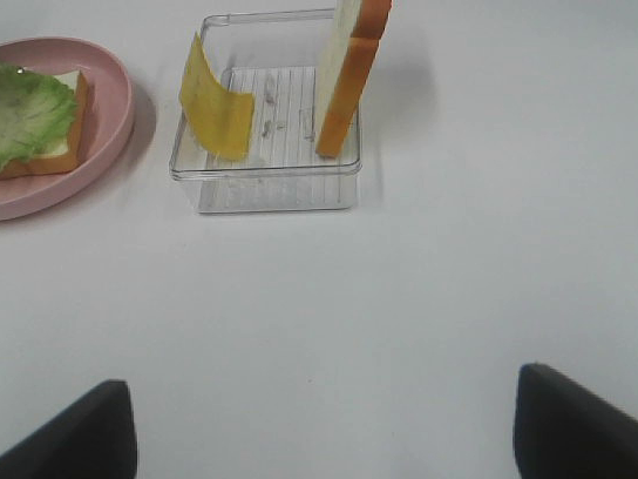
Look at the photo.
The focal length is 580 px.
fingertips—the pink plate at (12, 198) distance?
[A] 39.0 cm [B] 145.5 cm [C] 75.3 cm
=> A
